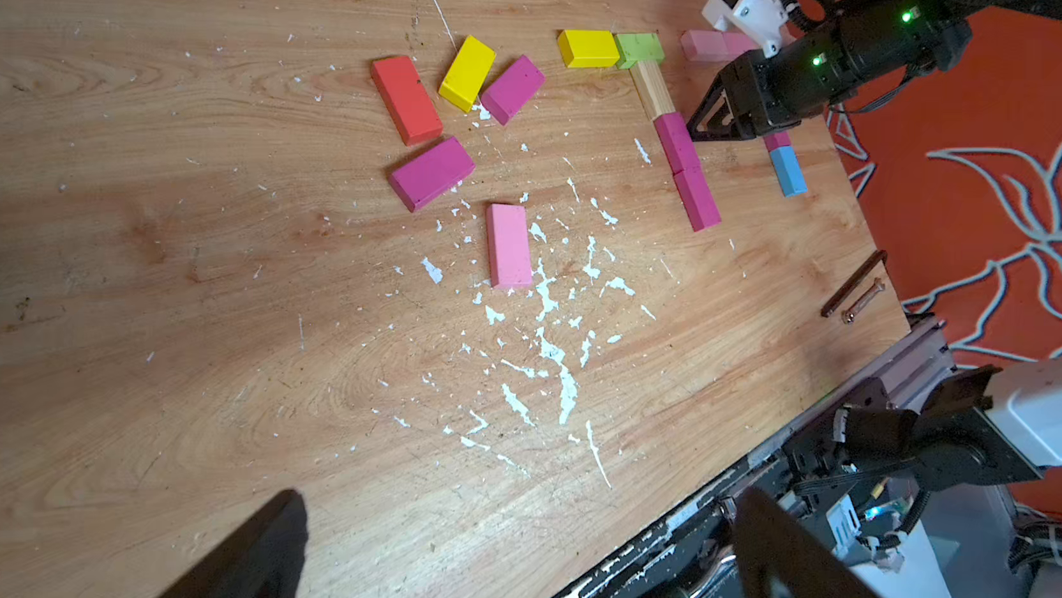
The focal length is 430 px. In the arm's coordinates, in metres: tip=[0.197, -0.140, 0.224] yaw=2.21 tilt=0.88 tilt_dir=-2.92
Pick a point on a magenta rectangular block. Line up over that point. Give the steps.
Magenta rectangular block: pixel (443, 166)
Spot straight below the gripper: (377, 449)
Gap right in the image ≈ 0.028 m
Gap up in the image ≈ 0.185 m
Image right, in the arm's axes = (cos(yaw), sin(yaw)) = (cos(2.21), sin(2.21)) = (-0.597, 0.803)
Image up, in the arm's axes = (-sin(yaw), cos(yaw)) = (-0.803, -0.597)
Move = gap right × image right + gap up × image up = 0.028 × (-0.597, 0.803) + 0.185 × (-0.803, -0.597) = (-0.165, -0.088) m
New position = tip + move = (0.197, -0.140) + (-0.165, -0.088) = (0.032, -0.228) m
Distance to move = √((-0.165)² + (-0.088)²) = 0.187 m
Lined up to begin with (within 0.02 m)? 0.187 ≥ 0.02, so no
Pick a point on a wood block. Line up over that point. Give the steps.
Wood block: pixel (472, 62)
Spot straight below the gripper: (377, 449)
Gap right in the image ≈ 0.047 m
Gap up in the image ≈ 0.279 m
Image right, in the arm's axes = (cos(yaw), sin(yaw)) = (cos(2.21), sin(2.21)) = (-0.597, 0.803)
Image up, in the arm's axes = (-sin(yaw), cos(yaw)) = (-0.803, -0.597)
Move = gap right × image right + gap up × image up = 0.047 × (-0.597, 0.803) + 0.279 × (-0.803, -0.597) = (-0.252, -0.129) m
New position = tip + move = (0.197, -0.140) + (-0.252, -0.129) = (-0.055, -0.269) m
Distance to move = √((-0.252)² + (-0.129)²) = 0.283 m
Lined up to begin with (within 0.02 m)? 0.283 ≥ 0.02, so no
